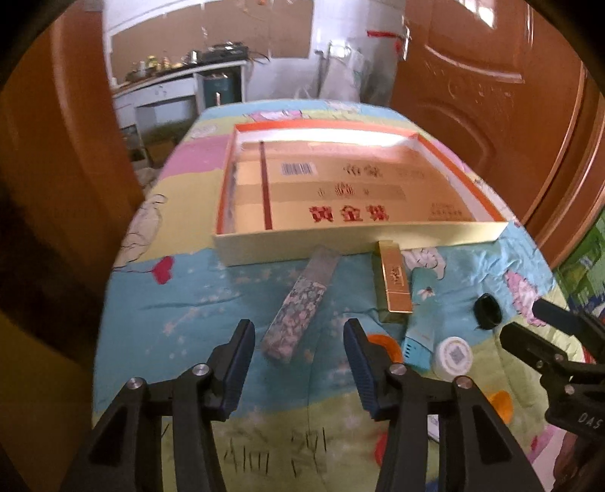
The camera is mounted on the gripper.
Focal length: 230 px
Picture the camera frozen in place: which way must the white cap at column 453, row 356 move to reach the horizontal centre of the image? left
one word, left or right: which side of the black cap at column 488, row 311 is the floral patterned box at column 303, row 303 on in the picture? left
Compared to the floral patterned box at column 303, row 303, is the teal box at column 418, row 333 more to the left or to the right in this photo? right
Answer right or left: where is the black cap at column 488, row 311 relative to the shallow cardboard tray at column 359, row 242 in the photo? right
